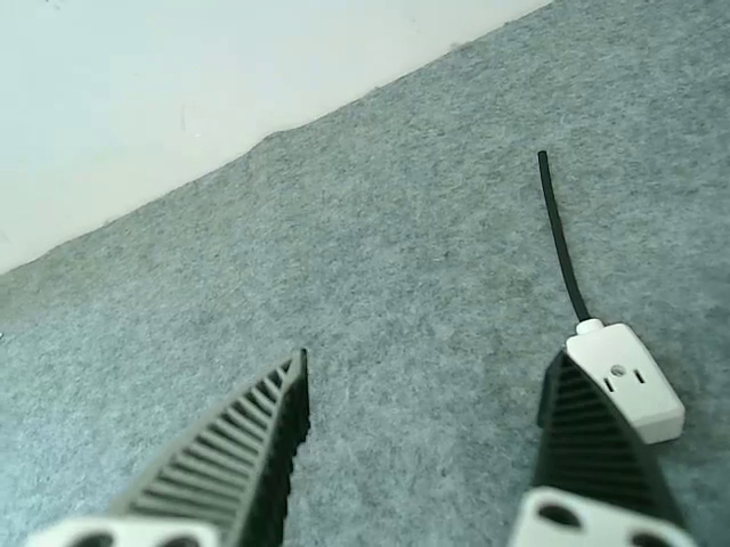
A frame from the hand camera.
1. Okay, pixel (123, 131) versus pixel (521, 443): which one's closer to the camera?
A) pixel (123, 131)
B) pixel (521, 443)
B
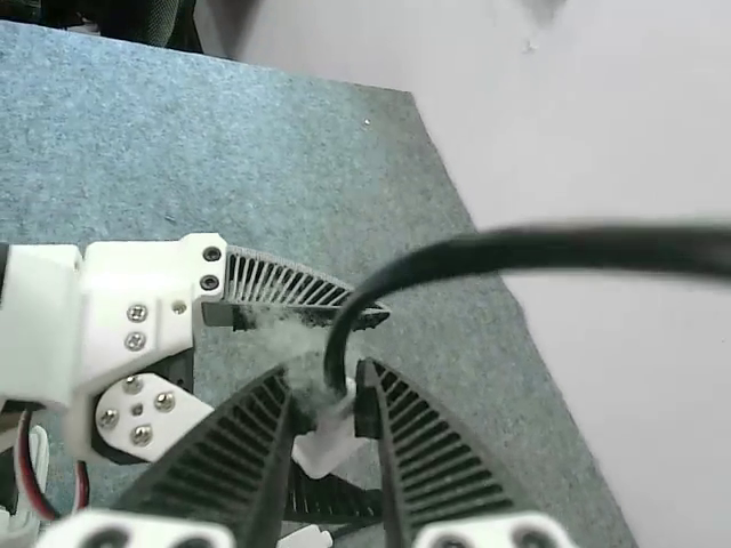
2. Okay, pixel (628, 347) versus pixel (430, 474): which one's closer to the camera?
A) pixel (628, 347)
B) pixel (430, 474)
B
